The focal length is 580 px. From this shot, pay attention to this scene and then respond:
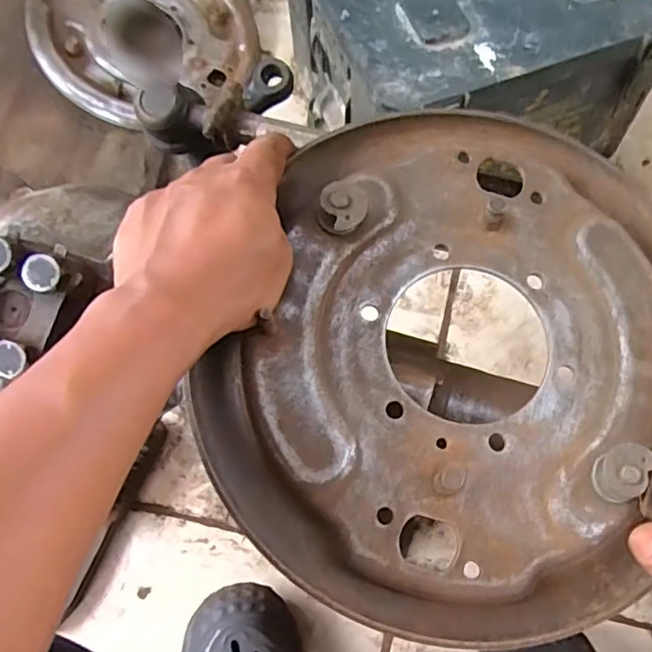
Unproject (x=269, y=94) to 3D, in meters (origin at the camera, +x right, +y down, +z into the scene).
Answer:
(-0.042, -0.175, 0.461)

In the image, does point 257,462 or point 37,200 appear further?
point 37,200

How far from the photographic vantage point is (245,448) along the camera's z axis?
305mm

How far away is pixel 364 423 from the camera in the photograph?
0.300 meters

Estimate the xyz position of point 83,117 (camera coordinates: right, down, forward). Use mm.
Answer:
(-314, -268, 799)

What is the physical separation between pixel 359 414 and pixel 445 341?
0.427 metres

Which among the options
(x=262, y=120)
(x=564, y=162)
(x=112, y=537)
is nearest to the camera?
(x=564, y=162)

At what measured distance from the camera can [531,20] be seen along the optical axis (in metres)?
0.603

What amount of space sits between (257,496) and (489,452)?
0.124m

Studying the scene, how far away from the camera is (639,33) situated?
0.587 m

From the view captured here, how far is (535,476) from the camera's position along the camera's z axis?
0.955ft

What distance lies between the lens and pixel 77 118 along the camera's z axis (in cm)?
80.0

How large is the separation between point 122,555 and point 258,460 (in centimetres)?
40.7

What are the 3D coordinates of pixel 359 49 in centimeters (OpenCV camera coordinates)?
(3.4, -27.0, 59.3)

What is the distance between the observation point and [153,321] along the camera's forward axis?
254mm

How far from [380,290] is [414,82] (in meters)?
0.333

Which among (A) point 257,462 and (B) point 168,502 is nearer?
(A) point 257,462

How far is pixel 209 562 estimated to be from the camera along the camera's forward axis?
2.005 feet

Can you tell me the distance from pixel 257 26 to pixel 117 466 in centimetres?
82.1

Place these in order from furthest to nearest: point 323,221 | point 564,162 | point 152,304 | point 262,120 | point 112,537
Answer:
point 112,537, point 262,120, point 564,162, point 323,221, point 152,304

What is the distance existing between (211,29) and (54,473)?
31.04 inches

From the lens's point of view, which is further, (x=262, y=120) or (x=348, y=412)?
(x=262, y=120)

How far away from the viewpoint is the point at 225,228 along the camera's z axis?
282 mm
